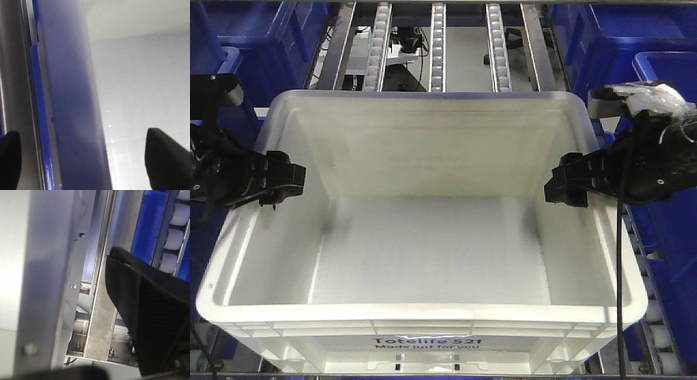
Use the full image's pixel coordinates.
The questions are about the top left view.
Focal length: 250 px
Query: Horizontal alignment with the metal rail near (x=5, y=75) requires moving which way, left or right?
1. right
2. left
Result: 2
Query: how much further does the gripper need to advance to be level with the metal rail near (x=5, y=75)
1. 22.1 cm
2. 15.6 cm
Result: 2
